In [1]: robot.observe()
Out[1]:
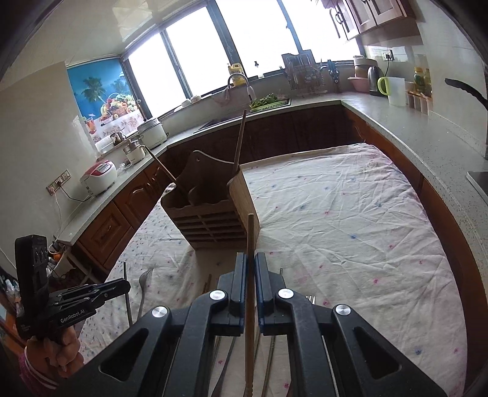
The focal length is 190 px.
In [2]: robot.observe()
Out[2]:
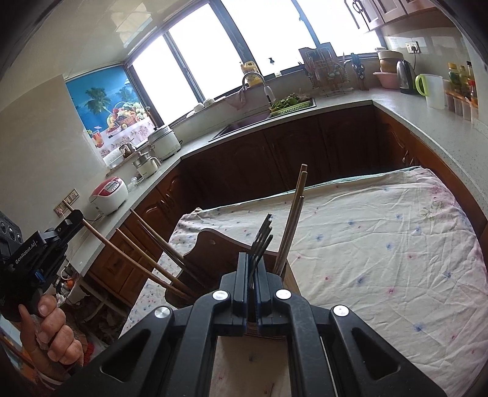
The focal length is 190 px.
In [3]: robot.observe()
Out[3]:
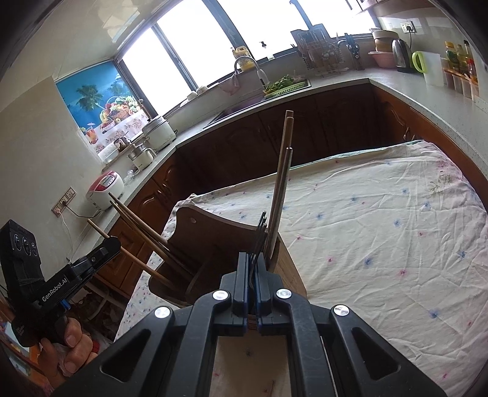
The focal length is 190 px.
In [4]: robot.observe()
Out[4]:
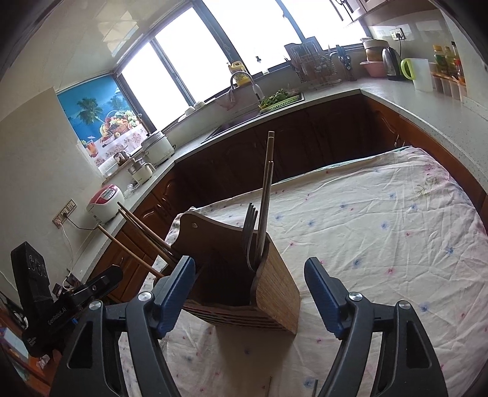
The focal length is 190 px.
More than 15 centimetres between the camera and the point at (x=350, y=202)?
Yes.
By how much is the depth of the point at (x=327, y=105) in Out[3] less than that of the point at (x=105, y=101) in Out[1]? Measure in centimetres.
50.7
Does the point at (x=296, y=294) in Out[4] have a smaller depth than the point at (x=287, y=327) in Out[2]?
No.
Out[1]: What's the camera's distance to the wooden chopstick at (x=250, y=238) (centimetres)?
13.4
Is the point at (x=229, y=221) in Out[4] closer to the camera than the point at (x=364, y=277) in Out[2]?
No.
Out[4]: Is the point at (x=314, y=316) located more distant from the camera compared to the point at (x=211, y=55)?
No.
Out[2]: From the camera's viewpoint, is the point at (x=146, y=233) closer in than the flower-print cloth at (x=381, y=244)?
No.
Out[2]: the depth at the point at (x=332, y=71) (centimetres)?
96.5
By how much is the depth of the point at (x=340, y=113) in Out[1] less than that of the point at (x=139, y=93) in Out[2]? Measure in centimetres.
71.2
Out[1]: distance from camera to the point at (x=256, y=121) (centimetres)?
120.7
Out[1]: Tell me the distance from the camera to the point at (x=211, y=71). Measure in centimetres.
161.7
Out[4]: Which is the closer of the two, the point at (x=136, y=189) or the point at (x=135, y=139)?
point at (x=136, y=189)
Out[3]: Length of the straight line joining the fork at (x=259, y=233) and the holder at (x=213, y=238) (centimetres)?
5.2
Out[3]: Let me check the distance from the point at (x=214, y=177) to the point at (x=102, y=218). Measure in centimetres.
93.5
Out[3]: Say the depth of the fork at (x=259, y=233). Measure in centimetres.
14.3
